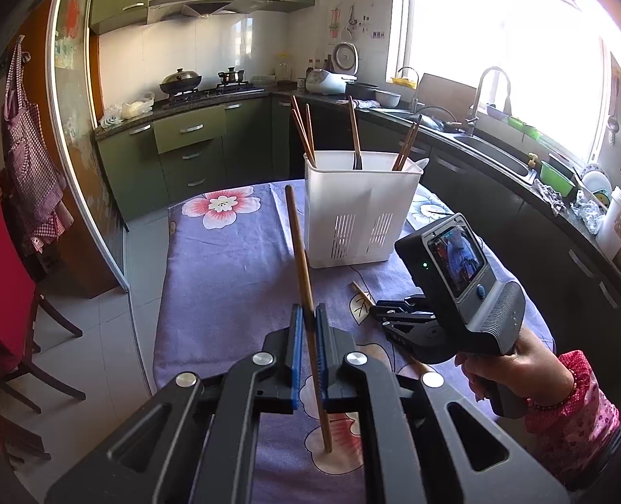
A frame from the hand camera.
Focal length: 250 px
* **distance from camera to the surface at [301, 95]:** 134.5 cm
* **depth to the surface at [409, 165]:** 30.0 cm
* **estimated depth of the surface at [347, 364]:** 7.5 cm
* **proximity winner the surface at [351, 427] vs the surface at [224, 221]:** the surface at [351, 427]
* **Euclidean the surface at [390, 362]–the surface at [224, 221]:** 36.5 cm
